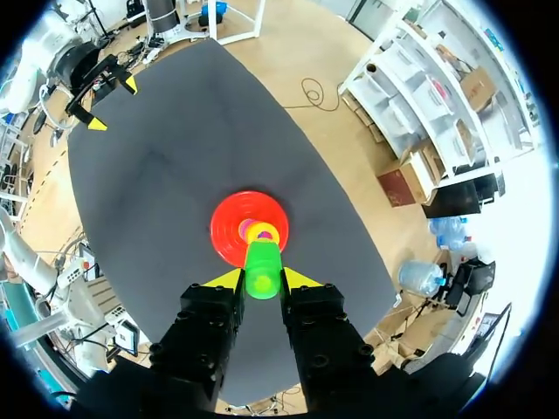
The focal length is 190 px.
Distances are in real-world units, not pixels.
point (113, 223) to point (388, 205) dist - 1695 millimeters
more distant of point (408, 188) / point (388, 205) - point (388, 205)
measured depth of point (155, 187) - 390 millimeters
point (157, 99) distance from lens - 410 millimeters
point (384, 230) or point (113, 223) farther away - point (384, 230)
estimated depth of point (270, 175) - 430 millimeters
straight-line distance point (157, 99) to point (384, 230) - 1631 millimeters
